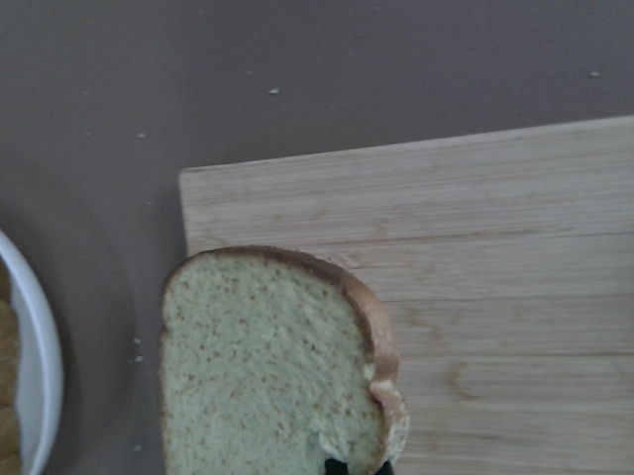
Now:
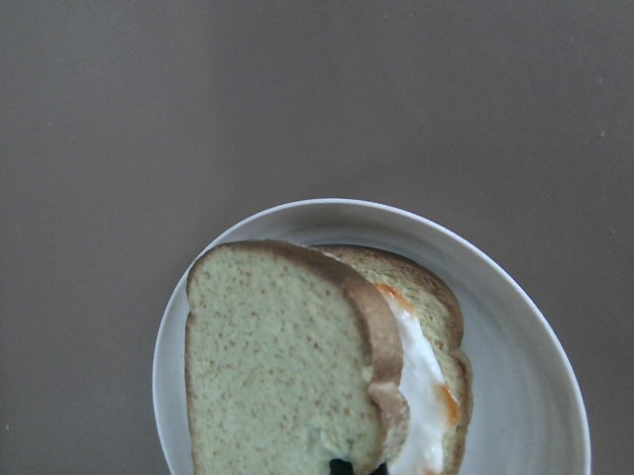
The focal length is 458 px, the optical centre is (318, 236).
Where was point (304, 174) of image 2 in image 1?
out of view
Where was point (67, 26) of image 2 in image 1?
out of view
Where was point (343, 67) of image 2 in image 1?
out of view
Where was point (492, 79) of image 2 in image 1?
[25, 88]
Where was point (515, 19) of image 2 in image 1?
[37, 42]
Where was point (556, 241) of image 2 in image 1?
[68, 214]
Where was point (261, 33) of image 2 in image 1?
out of view
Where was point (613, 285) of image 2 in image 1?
[102, 247]
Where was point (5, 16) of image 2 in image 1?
out of view
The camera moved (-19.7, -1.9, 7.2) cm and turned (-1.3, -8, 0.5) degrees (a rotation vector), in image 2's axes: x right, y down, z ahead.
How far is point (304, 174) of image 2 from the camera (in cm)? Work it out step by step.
Same point in image 1: out of view, so can't triangulate
Estimated depth ≈ 22.7 cm
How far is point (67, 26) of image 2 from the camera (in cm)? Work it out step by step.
Same point in image 1: out of view, so can't triangulate
Estimated depth ≈ 27.7 cm
